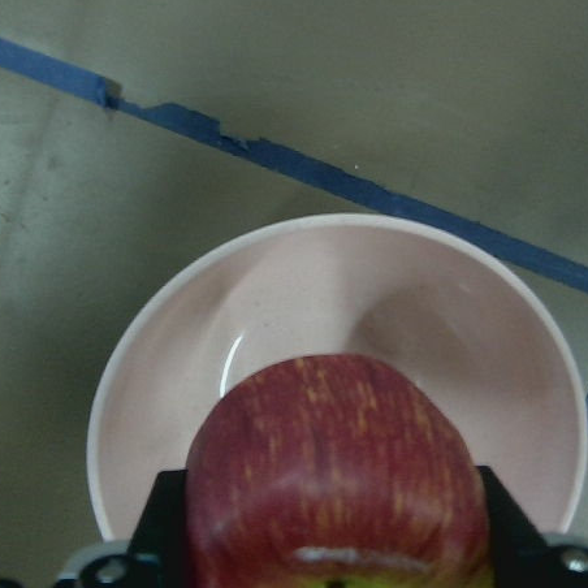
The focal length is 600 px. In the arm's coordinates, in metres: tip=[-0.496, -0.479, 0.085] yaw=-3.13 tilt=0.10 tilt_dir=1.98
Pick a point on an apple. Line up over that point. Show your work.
Apple: pixel (331, 480)
Where the gripper would land: (297, 376)
Gap right in the image ≈ -0.002 m
Gap up in the image ≈ 0.022 m (measured in the arm's xy plane; from this camera angle, the point appears below the landing spot)
Image right, in the arm's axes = (cos(yaw), sin(yaw)) = (cos(-3.13), sin(-3.13)) = (-1.000, -0.012)
Image up, in the arm's axes = (-sin(yaw), cos(yaw)) = (0.012, -1.000)
Move = gap right · image right + gap up · image up = -0.002 · (-1.000, -0.012) + 0.022 · (0.012, -1.000) = (0.002, -0.022) m
New position = tip + move = (-0.496, -0.479) + (0.002, -0.022) = (-0.494, -0.501) m
Length of the move = √(0.002² + (-0.022)²) = 0.022 m
Lined up to begin with (within 0.02 m)? 0.022 ≥ 0.02, so no
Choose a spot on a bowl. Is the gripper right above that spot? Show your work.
Bowl: pixel (394, 289)
Where the gripper would land: (297, 376)
Gap right in the image ≈ 0.036 m
Gap up in the image ≈ 0.039 m
Image right, in the arm's axes = (cos(yaw), sin(yaw)) = (cos(-3.13), sin(-3.13)) = (-1.000, -0.012)
Image up, in the arm's axes = (-sin(yaw), cos(yaw)) = (0.012, -1.000)
Move = gap right · image right + gap up · image up = 0.036 · (-1.000, -0.012) + 0.039 · (0.012, -1.000) = (-0.036, -0.039) m
New position = tip + move = (-0.496, -0.479) + (-0.036, -0.039) = (-0.532, -0.518) m
Length of the move = √((-0.036)² + (-0.039)²) = 0.053 m
Lined up (within 0.02 m)? 0.053 ≥ 0.02, so no
